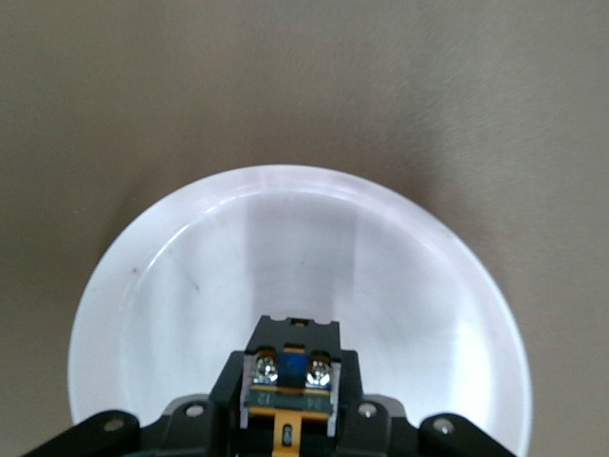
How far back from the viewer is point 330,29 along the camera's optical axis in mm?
169

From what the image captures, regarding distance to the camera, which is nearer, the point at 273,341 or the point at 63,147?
the point at 273,341

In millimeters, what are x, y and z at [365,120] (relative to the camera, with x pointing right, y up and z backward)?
(24, 42, -172)

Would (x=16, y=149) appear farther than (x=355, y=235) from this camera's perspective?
Yes

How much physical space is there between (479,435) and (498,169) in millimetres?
101

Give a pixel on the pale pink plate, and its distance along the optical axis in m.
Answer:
[162,307], 0.190 m

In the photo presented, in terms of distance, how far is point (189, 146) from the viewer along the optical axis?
18.4 centimetres

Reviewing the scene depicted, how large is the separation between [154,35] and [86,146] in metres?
0.055

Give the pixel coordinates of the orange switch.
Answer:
[288, 393]

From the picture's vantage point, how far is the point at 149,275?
0.613 ft

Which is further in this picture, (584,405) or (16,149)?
(16,149)

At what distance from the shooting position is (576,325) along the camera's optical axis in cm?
17.1

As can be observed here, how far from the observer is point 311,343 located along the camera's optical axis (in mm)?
139

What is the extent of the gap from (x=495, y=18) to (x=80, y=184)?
18.1 cm

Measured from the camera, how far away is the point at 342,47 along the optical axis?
169mm

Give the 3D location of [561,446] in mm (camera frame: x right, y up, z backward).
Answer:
(106, -90, -178)

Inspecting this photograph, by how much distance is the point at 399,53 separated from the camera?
6.56 inches

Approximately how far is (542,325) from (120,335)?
0.174 metres

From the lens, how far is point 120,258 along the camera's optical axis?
0.184 m
